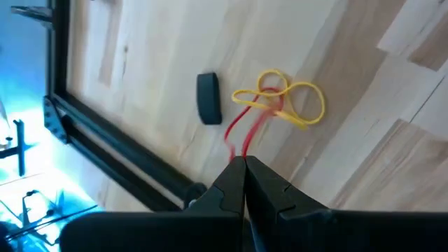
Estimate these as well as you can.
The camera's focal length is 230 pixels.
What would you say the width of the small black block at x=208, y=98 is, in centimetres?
Looks like 2.4 cm.

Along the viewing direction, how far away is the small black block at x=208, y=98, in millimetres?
Its depth is about 237 mm.

